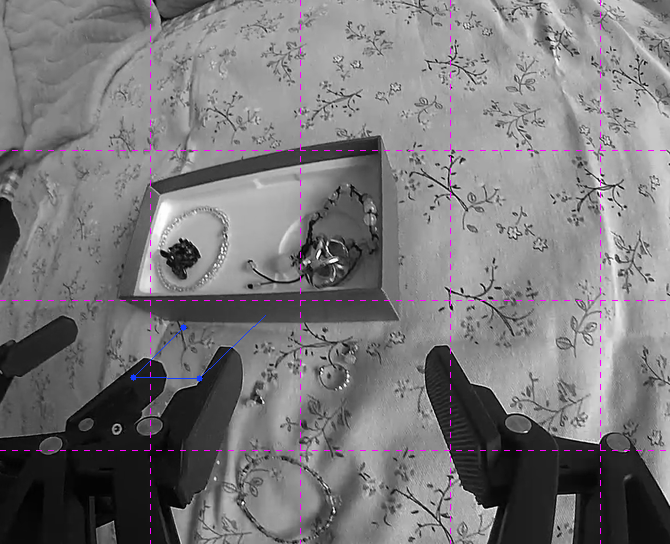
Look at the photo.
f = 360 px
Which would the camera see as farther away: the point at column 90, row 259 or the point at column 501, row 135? the point at column 90, row 259
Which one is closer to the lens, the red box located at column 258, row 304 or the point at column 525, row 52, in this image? the red box located at column 258, row 304
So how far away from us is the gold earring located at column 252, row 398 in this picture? about 8.4 inches
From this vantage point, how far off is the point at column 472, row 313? about 7.7 inches
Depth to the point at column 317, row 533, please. about 6.7 inches
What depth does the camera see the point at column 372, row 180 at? about 8.0 inches
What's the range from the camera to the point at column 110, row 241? about 12.5 inches
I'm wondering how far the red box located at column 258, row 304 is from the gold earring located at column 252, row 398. about 2.5 inches
